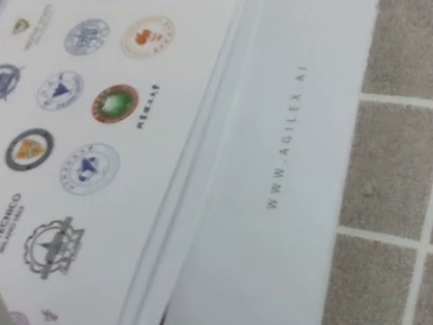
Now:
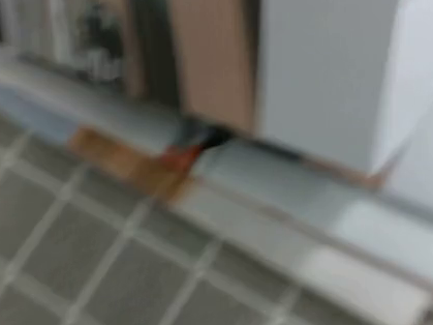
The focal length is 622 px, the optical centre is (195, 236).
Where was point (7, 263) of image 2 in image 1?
out of view
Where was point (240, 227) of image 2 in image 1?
out of view
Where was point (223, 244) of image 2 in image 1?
out of view
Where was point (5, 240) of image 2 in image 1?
out of view
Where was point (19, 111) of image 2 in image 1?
out of view
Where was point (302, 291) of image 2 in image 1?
out of view
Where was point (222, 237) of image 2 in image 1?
out of view
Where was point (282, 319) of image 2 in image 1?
out of view
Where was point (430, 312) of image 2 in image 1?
out of view
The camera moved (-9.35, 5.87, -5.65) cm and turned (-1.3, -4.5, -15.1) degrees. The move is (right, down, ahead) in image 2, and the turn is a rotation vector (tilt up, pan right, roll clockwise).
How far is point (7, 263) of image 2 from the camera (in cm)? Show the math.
In image 1: out of view, so can't triangulate
Depth by eye ≈ 28.7 cm
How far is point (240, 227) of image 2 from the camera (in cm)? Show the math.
In image 1: out of view, so can't triangulate
Depth by eye ≈ 25.8 cm
